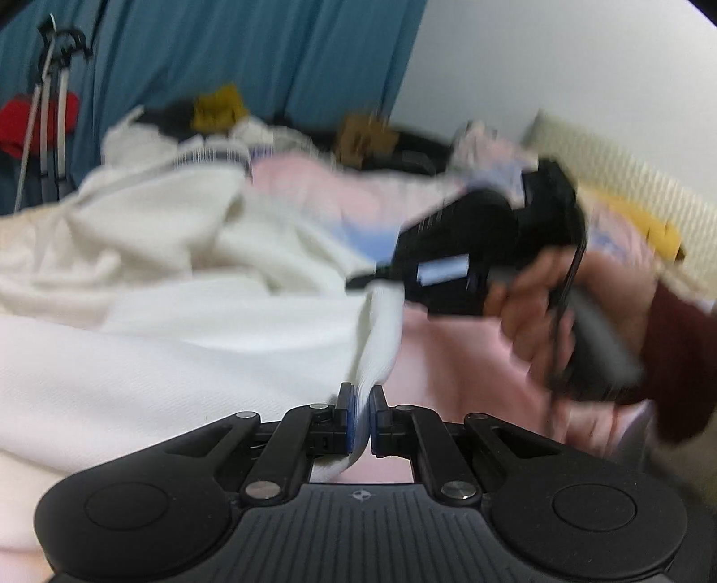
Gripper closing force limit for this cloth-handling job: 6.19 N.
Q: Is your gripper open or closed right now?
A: Closed on white fabric
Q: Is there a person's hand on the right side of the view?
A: Yes, a hand is visible on the right, holding a black device.
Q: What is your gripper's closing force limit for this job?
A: 6.19 N
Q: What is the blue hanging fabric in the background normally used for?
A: Covering a window or screening off a space
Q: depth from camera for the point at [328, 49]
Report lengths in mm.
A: about 1257 mm
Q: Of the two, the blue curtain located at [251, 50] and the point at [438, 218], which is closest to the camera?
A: the point at [438, 218]
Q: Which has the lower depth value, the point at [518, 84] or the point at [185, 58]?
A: the point at [185, 58]
